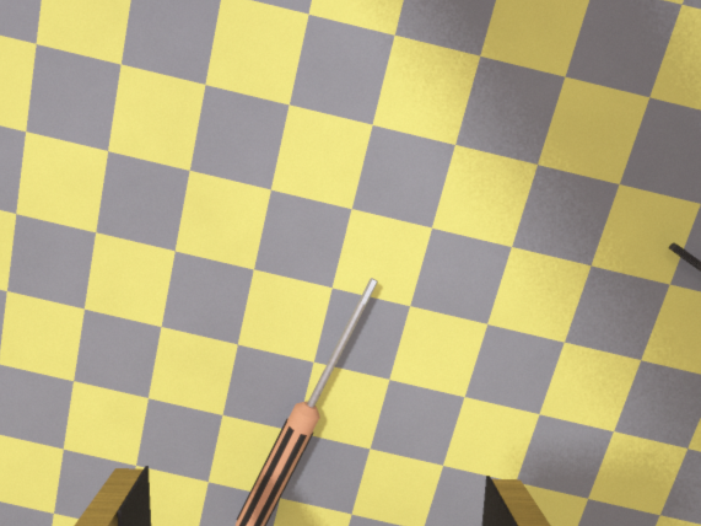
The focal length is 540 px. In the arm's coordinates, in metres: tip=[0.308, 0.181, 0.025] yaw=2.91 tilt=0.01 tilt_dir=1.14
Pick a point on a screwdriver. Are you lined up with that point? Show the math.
Screwdriver: at (291, 443)
Spot straight below the gripper: (318, 399)
Offset right in the picture ≈ -0.009 m
Offset up in the picture ≈ -0.017 m
Picture right, in the arm's axes = (cos(yaw), sin(yaw)) = (cos(2.91), sin(2.91)) = (-0.973, 0.230)
Picture up, in the arm's axes = (-sin(yaw), cos(yaw)) = (-0.230, -0.973)
Move = offset right · picture right + offset up · picture up = -0.009 · (-0.973, 0.230) + (-0.017) · (-0.230, -0.973) = (0.013, 0.014) m
Target = tip + move = (0.308, 0.181) + (0.013, 0.014) = (0.321, 0.195) m
Length of the move = √(0.013² + 0.014²) = 0.019 m
Lined up (within 0.02 m)? 0.019 < 0.02, so yes
